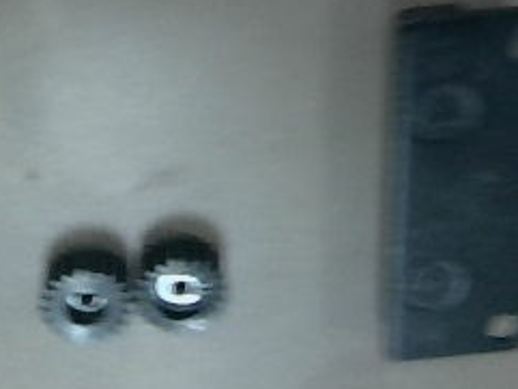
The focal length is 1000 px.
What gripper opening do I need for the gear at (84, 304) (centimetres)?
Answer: 2 centimetres
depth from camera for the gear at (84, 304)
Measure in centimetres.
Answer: 24 centimetres
